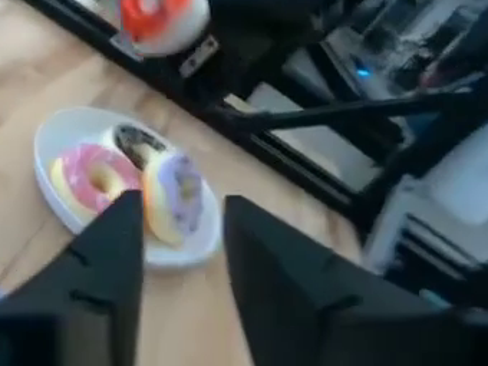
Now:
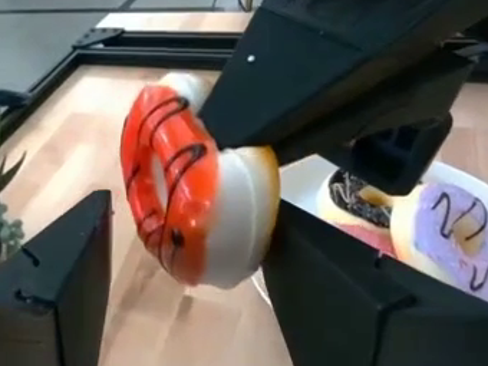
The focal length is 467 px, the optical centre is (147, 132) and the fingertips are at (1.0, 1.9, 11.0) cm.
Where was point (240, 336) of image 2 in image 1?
[6, 193]
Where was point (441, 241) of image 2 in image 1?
[174, 183]
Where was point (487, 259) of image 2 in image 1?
[192, 208]
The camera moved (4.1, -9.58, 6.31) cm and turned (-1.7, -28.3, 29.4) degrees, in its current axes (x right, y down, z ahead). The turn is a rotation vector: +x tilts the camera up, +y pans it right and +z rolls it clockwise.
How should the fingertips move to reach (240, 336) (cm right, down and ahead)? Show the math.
In image 1: (6, 193)
Lens distortion: small
Corrected for the turn = (6, 193) rotated by (1.7, 28.3, -29.4) degrees = (276, 181)
Parallax in y = 181 - 336 = -155 px
Pixels from centre = 181 - 132 = 49 px
Depth = (focal length × move down - pixels from centre × move ahead) / parallax = (467 × (-9.58) - 49 × 6.31) / (-155) = (-4473.86 - 309.19) / (-155) = -4783.05 / (-155) = 30.9 cm
Right of the camera ≈ 6.2 cm
Down from the camera ≈ 13.6 cm
From the fingertips = (right, down, depth) - fingertips = (6.2, 13.6, 30.9) - (1.0, 1.9, 11.0) = (5.2, 11.7, 19.9) cm
Is that point where the fingertips would close? no
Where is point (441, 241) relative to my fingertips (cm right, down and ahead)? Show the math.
In image 1: (174, 183)
Lens distortion: small
Corrected for the turn = (174, 183) rotated by (1.7, 28.3, -29.4) degrees = (446, 88)
Parallax in y = 88 - 241 = -153 px
Pixels from centre = 88 - 132 = -44 px
Depth = (focal length × move down - pixels from centre × move ahead) / parallax = (467 × (-9.58) - (-44) × 6.31) / (-153) = (-4473.86 - (-277.64)) / (-153) = -4196.22 / (-153) = 27.4 cm
Right of the camera ≈ 17.5 cm
Down from the camera ≈ 6.5 cm
From the fingertips = (right, down, depth) - fingertips = (17.5, 6.5, 27.4) - (1.0, 1.9, 11.0) = (16.5, 4.6, 16.4) cm
Is that point where the fingertips would close? no
